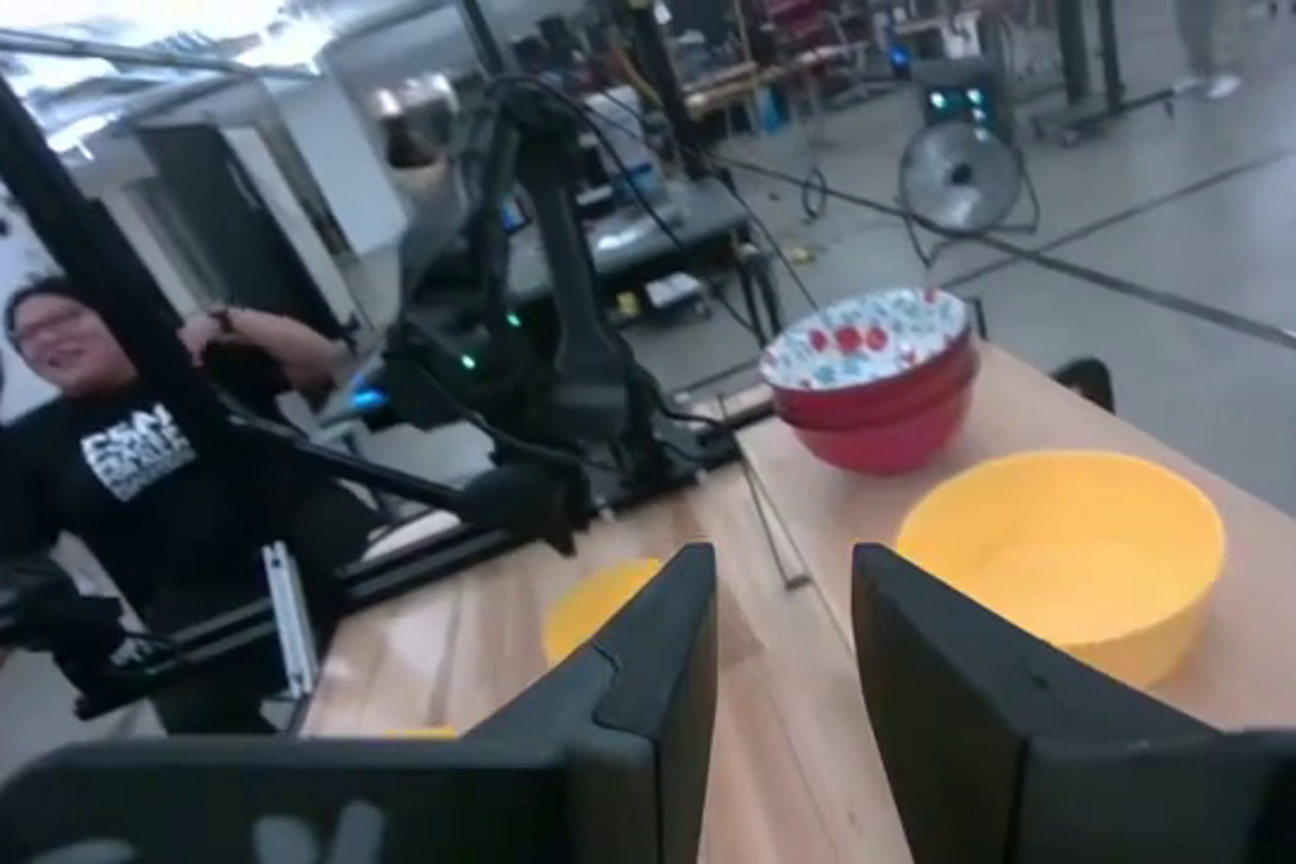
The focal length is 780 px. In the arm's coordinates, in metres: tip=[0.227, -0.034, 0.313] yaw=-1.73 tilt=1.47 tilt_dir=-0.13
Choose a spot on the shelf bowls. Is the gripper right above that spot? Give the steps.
Shelf bowls: at (872, 382)
Going straight down, the gripper lands: below the image
Offset right in the image ≈ 0.044 m
Offset up in the image ≈ 0.273 m
Image right, in the arm's axes = (cos(yaw), sin(yaw)) = (cos(-1.73), sin(-1.73)) = (-0.159, -0.987)
Image up, in the arm's axes = (-sin(yaw), cos(yaw)) = (0.987, -0.159)
Move = offset right · image right + offset up · image up = 0.044 · (-0.159, -0.987) + 0.273 · (0.987, -0.159) = (0.262, -0.087) m
Goal = tip + move = (0.227, -0.034) + (0.262, -0.087) = (0.489, -0.121) m
Length of the move = √(0.262² + (-0.087)²) = 0.276 m
Lined up (within 0.02 m)? 0.276 ≥ 0.02, so no
